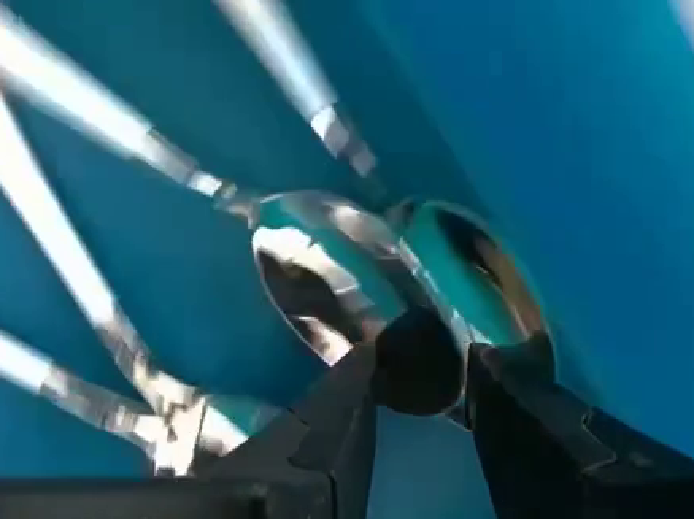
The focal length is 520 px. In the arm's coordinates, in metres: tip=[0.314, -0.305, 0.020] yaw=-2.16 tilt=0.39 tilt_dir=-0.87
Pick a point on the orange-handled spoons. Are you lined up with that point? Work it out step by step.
Orange-handled spoons: pixel (475, 276)
Going straight down, the gripper lands at: (433, 368)
Error right in the image ≈ 0.009 m
Error up in the image ≈ 0.019 m
Image right, in the arm's axes = (cos(yaw), sin(yaw)) = (cos(-2.16), sin(-2.16)) = (-0.556, -0.831)
Image up, in the arm's axes = (-sin(yaw), cos(yaw)) = (0.831, -0.556)
Move = error right × image right + error up × image up = 0.009 × (-0.556, -0.831) + 0.019 × (0.831, -0.556) = (0.011, -0.018) m
Goal = tip + move = (0.314, -0.305) + (0.011, -0.018) = (0.325, -0.323) m
Distance to move = √(0.011² + (-0.018)²) = 0.021 m
Lined up (within 0.02 m)? 0.021 ≥ 0.02, so no
